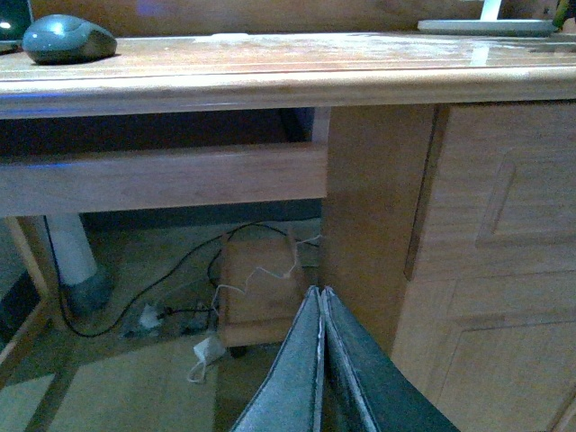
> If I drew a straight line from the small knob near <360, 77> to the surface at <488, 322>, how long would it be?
Not in the image.
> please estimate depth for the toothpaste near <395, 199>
Not in frame.
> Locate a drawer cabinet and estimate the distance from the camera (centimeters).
<504, 253>, 40.2 cm
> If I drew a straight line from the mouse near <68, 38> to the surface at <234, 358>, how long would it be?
Roughly 84.6 cm.
